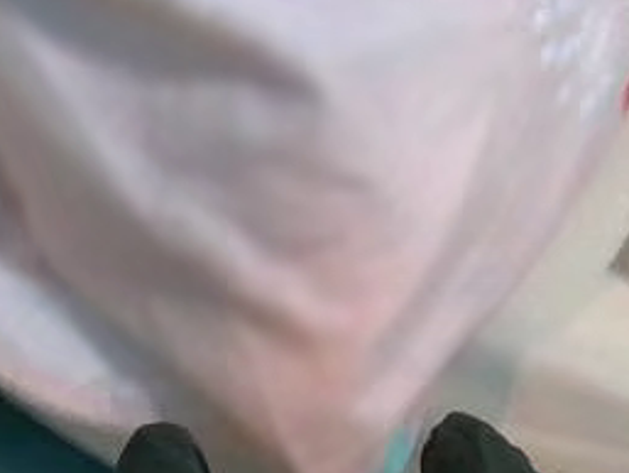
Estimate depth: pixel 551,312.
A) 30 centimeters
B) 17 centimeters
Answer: A
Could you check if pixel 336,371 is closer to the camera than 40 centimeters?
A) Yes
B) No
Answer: A
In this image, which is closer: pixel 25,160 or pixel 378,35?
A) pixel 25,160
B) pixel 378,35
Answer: B
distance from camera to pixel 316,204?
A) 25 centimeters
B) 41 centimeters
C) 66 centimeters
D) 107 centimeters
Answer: A
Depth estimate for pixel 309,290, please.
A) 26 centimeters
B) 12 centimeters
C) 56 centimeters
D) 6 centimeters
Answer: A
